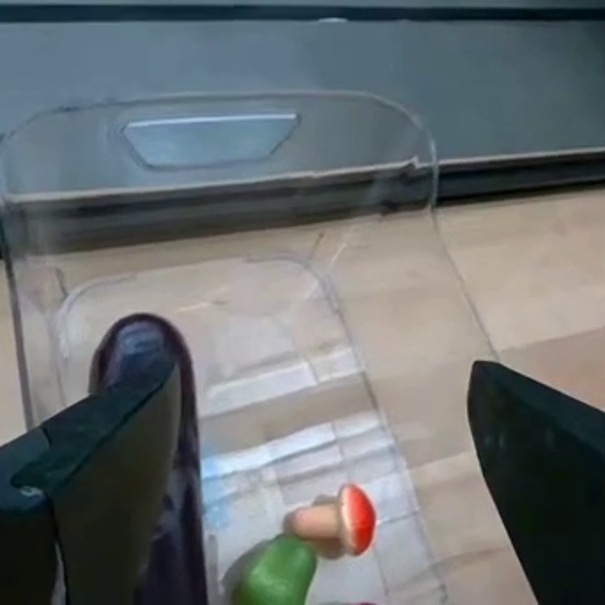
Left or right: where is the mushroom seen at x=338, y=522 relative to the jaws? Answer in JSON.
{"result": "right"}
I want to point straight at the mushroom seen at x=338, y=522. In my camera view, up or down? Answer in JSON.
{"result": "down"}
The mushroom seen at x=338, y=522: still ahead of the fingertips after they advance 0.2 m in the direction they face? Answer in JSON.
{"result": false}
